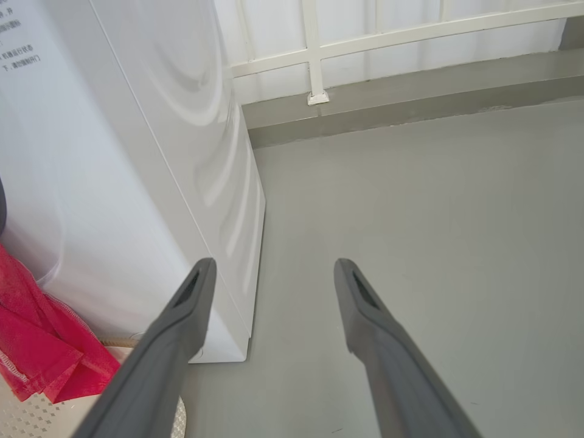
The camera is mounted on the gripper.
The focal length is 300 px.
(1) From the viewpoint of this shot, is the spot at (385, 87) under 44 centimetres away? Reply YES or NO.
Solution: NO
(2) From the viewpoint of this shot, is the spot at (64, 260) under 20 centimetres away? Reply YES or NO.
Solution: NO
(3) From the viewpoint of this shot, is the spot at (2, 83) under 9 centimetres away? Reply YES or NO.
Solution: NO
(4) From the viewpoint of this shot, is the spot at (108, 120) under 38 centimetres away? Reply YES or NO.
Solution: YES
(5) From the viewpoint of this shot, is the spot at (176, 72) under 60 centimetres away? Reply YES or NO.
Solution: YES
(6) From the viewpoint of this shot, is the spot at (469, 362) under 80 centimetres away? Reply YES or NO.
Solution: YES
